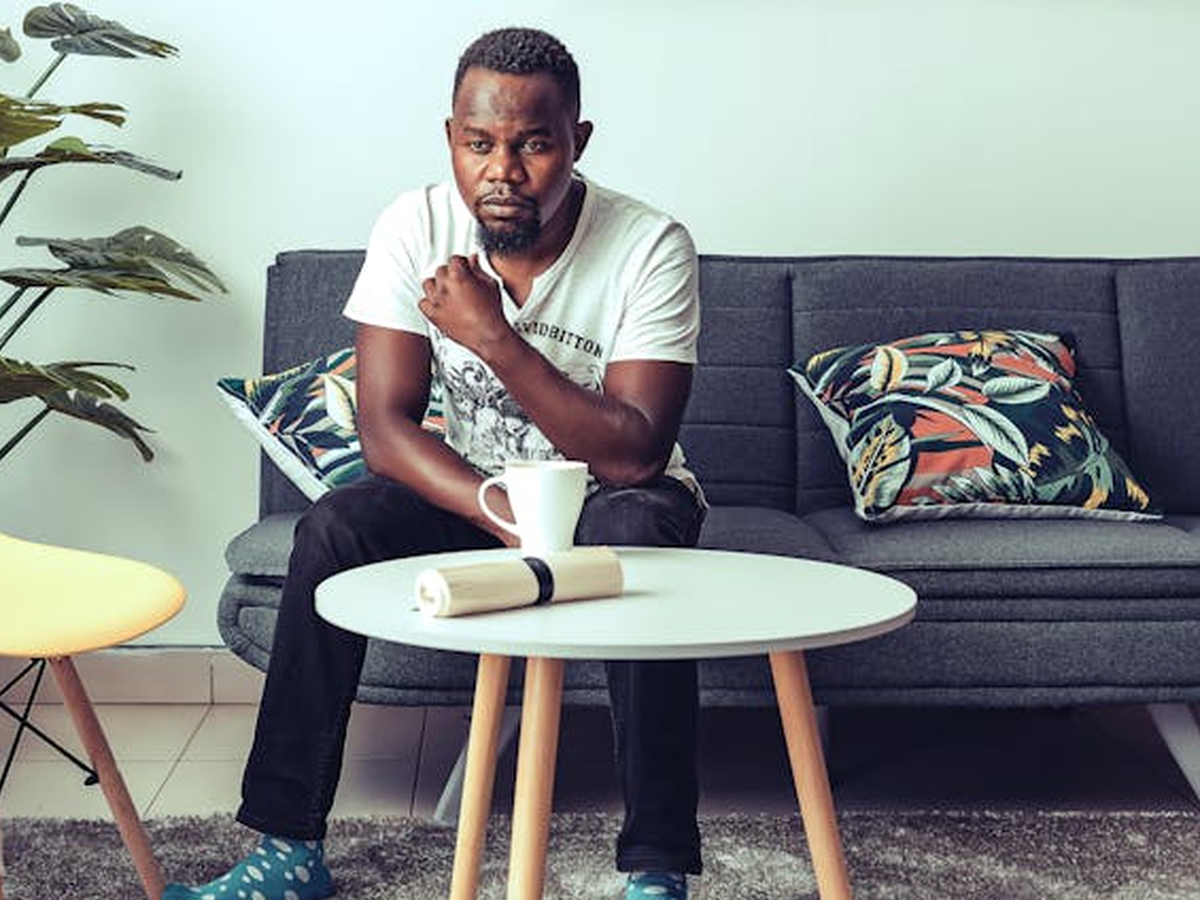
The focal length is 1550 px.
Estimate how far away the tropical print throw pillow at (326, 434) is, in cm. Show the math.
Opposite edges: (276, 468), (440, 384)
Physical size ≈ 28.1 cm
Size in pixels = √((440 - 276)² + (468 - 384)²) = 184 px
Distance = focal length × physical size / size in pixels = 1550 × 28.1 / 184 = 236.7 cm
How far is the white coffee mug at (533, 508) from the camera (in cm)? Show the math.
Opposite edges: (477, 495), (588, 495)
Physical size ≈ 10.4 cm
Size in pixels = 588 - 477 = 111 px
Distance = focal length × physical size / size in pixels = 1550 × 10.4 / 111 = 145.2 cm
